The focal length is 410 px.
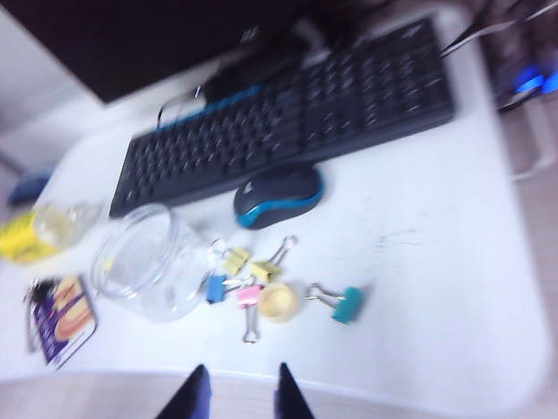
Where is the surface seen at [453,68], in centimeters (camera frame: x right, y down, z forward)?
(17.2, -13.9, 40.3)

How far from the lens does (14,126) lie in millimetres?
823

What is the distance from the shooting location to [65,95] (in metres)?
0.73

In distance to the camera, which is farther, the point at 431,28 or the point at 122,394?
the point at 122,394

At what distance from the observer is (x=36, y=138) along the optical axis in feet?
2.77

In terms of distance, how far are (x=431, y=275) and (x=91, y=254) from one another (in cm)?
43.3

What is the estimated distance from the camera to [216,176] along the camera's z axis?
1.525ft

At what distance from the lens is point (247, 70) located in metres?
0.56

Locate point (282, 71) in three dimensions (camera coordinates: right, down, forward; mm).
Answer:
(5, -181, 537)

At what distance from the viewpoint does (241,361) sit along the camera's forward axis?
0.33 m

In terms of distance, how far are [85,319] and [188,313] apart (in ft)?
0.48

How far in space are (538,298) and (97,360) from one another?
394 mm

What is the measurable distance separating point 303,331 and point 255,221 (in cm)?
11.9

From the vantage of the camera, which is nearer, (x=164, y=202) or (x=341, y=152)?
(x=341, y=152)

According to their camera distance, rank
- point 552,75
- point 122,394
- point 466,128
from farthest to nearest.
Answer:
point 122,394 > point 552,75 > point 466,128

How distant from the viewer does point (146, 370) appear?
0.38m

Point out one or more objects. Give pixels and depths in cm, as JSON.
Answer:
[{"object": "table", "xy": [439, 292], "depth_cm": 28.1}, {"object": "clips", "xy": [236, 260], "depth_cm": 39.5}]

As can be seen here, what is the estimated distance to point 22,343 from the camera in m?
0.50
